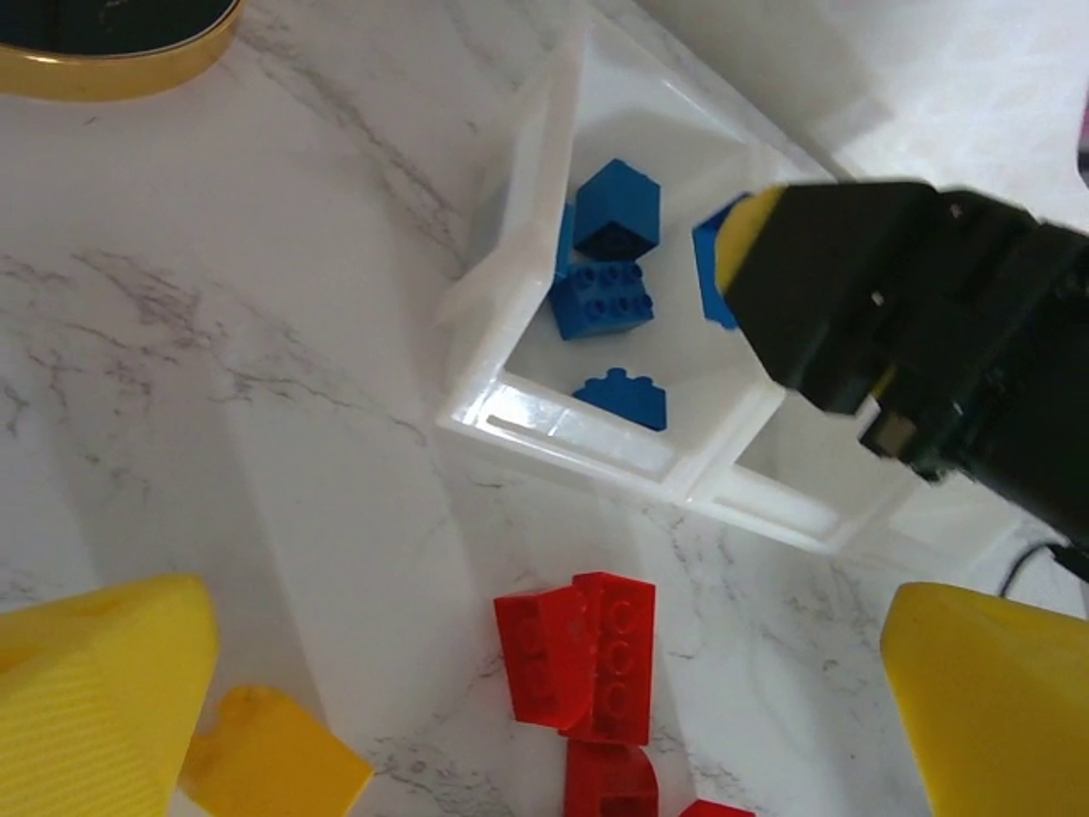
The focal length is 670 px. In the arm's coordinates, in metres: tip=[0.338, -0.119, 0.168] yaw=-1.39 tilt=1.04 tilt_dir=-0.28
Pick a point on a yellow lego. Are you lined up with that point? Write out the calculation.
Yellow lego: at (269, 761)
Where the gripper would land if it went straight down: (256, 632)
Offset right in the picture ≈ 0.000 m
Offset up in the picture ≈ -0.034 m
Picture right, in the arm's axes = (cos(yaw), sin(yaw)) = (cos(-1.39), sin(-1.39)) = (0.180, -0.984)
Picture up, in the arm's axes = (-sin(yaw), cos(yaw)) = (0.984, 0.180)
Move = offset right · picture right + offset up · picture up = 0.000 · (0.180, -0.984) + (-0.034) · (0.984, 0.180) = (-0.033, -0.006) m
Target = tip + move = (0.338, -0.119) + (-0.033, -0.006) = (0.305, -0.125) m
Length of the move = √((-0.033)² + (-0.006)²) = 0.034 m
Lined up (within 0.02 m)? 0.034 ≥ 0.02, so no
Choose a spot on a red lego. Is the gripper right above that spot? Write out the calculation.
Red lego: at (610, 778)
Where the gripper would land if it went straight down: (256, 632)
Offset right in the picture ≈ 0.129 m
Offset up in the picture ≈ -0.049 m
Picture right, in the arm's axes = (cos(yaw), sin(yaw)) = (cos(-1.39), sin(-1.39)) = (0.180, -0.984)
Picture up, in the arm's axes = (-sin(yaw), cos(yaw)) = (0.984, 0.180)
Move = offset right · picture right + offset up · picture up = 0.129 · (0.180, -0.984) + (-0.049) · (0.984, 0.180) = (-0.025, -0.136) m
Target = tip + move = (0.338, -0.119) + (-0.025, -0.136) = (0.313, -0.255) m
Length of the move = √((-0.025)² + (-0.136)²) = 0.138 m
Lined up (within 0.02 m)? 0.138 ≥ 0.02, so no
